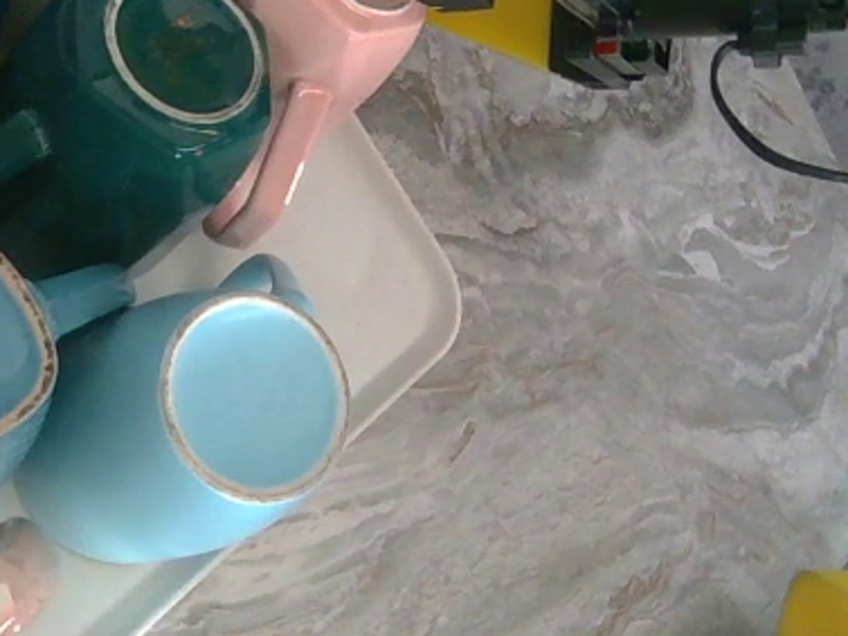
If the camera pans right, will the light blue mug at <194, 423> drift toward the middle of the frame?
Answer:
no
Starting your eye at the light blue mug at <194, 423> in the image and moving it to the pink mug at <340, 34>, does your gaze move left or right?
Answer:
right
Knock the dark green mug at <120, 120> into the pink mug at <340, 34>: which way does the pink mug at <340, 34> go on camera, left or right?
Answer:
right
